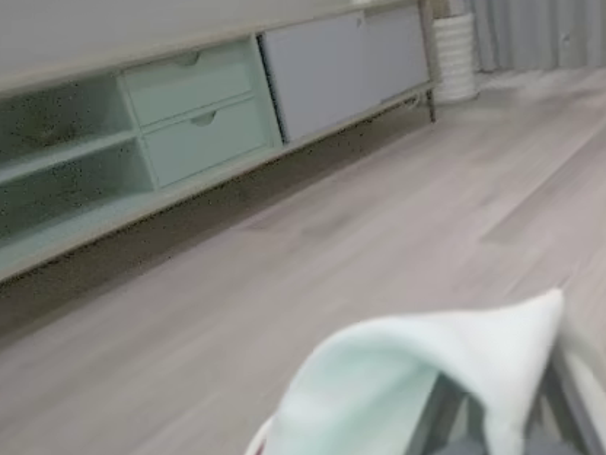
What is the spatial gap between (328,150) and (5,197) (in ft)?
3.802

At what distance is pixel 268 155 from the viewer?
2.183 meters

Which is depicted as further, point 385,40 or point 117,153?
point 385,40

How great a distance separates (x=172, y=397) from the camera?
51.02 inches

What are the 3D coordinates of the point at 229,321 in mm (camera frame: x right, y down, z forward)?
(-143, 194, 1537)

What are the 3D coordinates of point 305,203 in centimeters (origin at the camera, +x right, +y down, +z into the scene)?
(1.3, -6.9, 221.2)

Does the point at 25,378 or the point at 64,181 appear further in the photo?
the point at 64,181

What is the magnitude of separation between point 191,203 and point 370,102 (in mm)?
695

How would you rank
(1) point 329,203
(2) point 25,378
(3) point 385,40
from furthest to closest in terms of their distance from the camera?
(3) point 385,40 → (1) point 329,203 → (2) point 25,378

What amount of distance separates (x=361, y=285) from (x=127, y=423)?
1.787ft

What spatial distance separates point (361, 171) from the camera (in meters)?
2.407

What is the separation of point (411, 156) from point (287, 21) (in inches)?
23.27

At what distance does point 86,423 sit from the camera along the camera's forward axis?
128.3 cm

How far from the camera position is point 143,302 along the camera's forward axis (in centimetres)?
173.5

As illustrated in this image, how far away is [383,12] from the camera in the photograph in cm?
261.8

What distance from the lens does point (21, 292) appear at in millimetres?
1980

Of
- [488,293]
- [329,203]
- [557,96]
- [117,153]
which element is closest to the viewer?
[488,293]

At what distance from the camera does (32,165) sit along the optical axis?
5.703 feet

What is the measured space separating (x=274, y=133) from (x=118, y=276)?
60.7 cm

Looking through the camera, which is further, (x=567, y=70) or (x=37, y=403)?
(x=567, y=70)

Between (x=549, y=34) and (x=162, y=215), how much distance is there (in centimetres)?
225.5

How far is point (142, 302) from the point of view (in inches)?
68.36

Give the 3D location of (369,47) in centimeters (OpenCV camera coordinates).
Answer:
(23.3, -61.8, 255.6)
